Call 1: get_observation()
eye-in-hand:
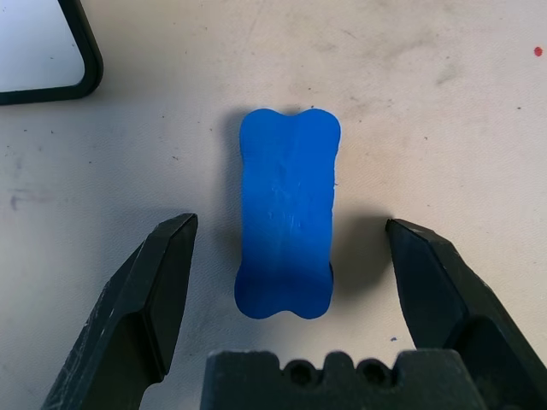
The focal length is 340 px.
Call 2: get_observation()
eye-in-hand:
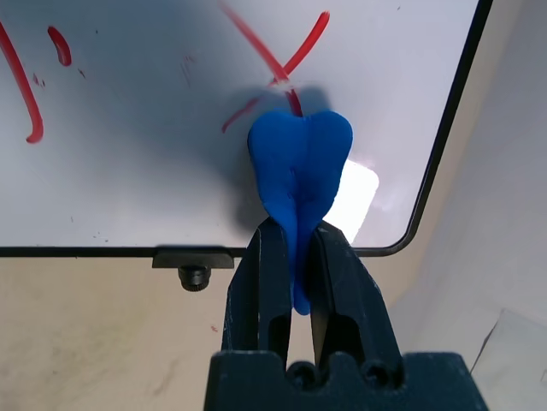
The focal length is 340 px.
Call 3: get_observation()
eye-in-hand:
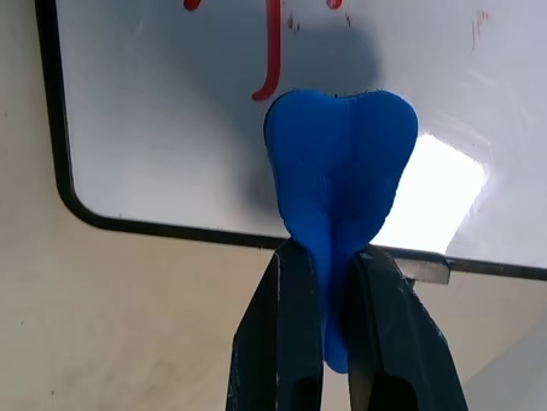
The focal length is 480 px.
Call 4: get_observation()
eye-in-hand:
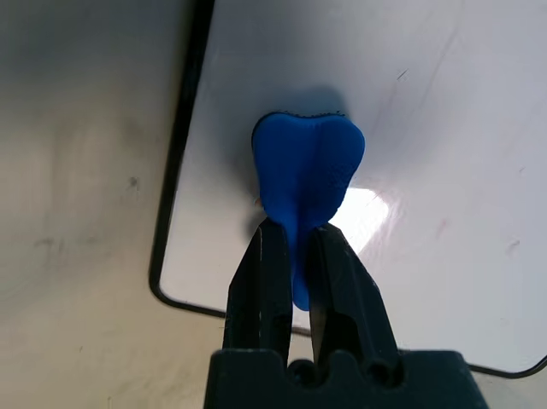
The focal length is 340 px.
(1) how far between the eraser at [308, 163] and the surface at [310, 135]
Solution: About 0.9 centimeters.
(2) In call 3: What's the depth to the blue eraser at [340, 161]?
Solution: About 10.6 centimeters.
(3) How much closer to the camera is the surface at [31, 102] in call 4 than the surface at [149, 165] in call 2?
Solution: 3.4 centimeters.
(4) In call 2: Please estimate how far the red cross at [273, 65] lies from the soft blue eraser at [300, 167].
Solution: About 3.5 centimeters.
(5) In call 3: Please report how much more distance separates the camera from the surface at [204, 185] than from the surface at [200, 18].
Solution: About 2.2 centimeters.
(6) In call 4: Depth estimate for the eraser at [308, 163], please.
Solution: About 10.6 centimeters.
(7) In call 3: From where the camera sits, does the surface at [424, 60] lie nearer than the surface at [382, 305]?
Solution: No.
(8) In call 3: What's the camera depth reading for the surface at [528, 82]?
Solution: About 12.7 centimeters.
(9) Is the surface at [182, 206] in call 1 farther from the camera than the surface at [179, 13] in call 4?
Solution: Yes.
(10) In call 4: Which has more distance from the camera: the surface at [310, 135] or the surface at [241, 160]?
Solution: The surface at [241, 160].
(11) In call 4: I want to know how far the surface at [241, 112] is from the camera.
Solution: About 12.0 centimeters.
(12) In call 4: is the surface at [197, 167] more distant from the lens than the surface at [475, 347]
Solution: No.
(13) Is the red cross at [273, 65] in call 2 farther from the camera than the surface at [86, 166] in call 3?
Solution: No.
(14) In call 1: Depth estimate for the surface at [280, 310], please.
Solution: About 10.5 centimeters.
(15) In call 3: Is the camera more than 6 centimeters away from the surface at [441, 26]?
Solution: Yes.
